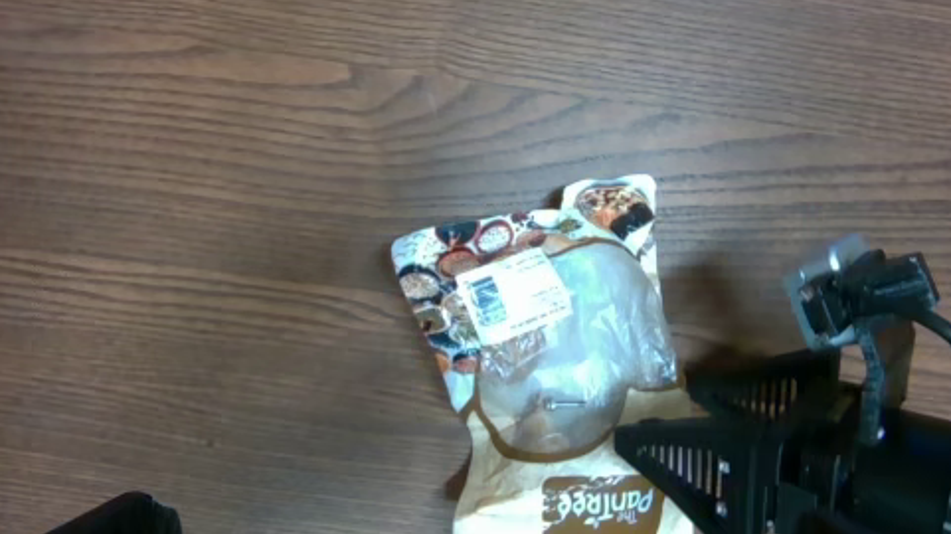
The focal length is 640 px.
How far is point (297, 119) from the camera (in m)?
0.355
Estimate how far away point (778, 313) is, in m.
0.375
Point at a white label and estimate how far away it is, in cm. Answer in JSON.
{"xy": [511, 295], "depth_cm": 31.6}
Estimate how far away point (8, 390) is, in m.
0.357
